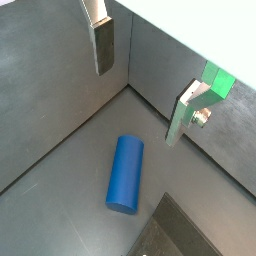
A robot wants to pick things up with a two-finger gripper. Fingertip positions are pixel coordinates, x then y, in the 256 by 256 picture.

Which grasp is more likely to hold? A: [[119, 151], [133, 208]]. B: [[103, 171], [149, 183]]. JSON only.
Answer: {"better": "B", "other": "too_narrow"}

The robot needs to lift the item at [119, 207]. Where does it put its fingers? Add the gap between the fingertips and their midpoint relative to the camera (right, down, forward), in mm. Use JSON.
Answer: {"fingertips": [[106, 170], [146, 180]], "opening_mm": 74, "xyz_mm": [2, 65, 292]}

